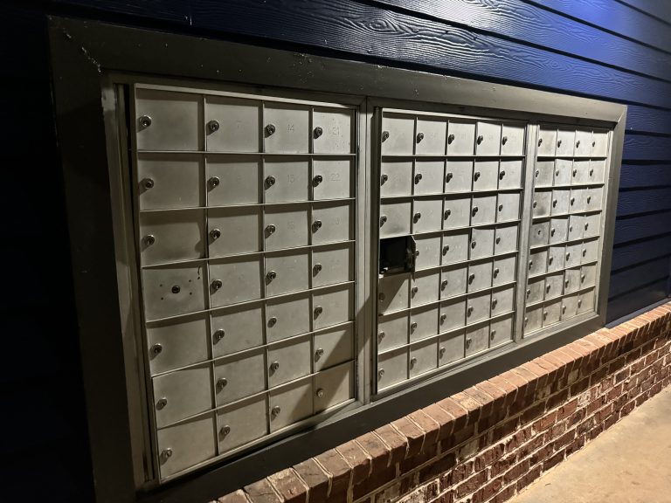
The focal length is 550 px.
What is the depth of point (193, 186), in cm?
117.4
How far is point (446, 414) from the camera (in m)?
1.658
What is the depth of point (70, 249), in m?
1.037
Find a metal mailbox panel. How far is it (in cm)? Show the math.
Pixel: (169, 181)
Endpoints: (137, 180), (202, 183)
Size in pixels = √((202 − 137)² + (183 − 180)²) = 65 px
Physical size ≈ 13.5 cm
Depth = focal length × physical size ÷ size in pixels = 550 × 13.5 ÷ 65 = 114.2 cm
